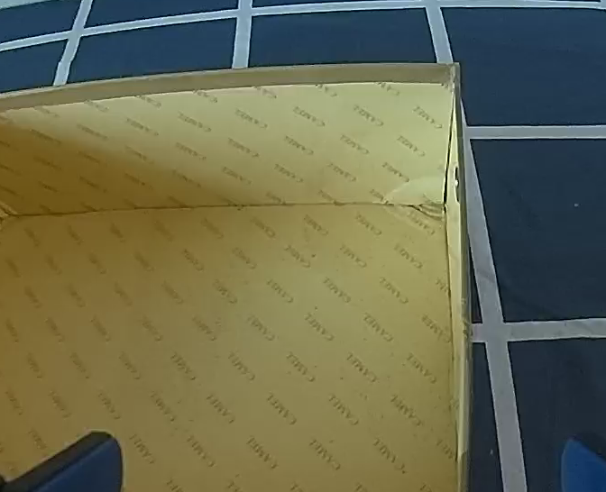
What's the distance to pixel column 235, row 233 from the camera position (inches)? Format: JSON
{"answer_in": 16.3}
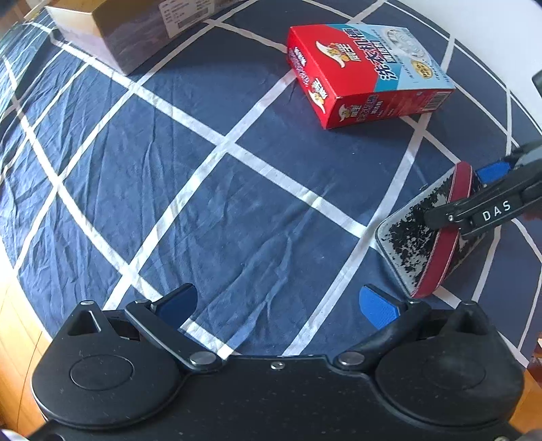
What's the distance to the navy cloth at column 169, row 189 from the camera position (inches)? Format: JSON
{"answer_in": 8.4}
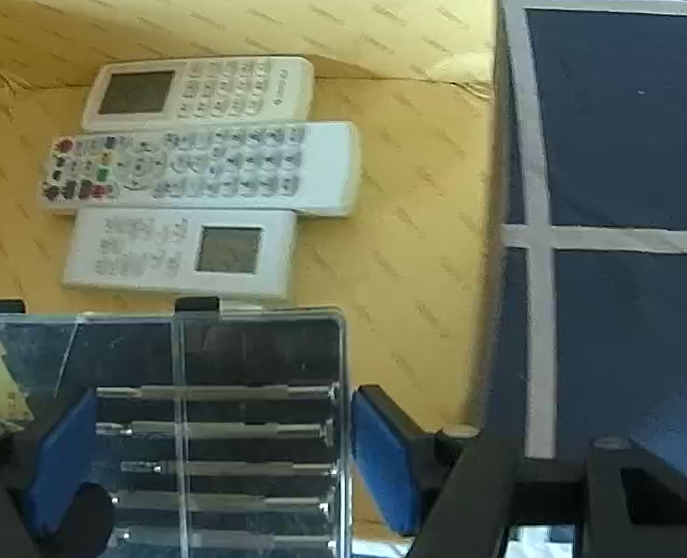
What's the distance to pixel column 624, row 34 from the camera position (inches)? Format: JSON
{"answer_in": 14.2}
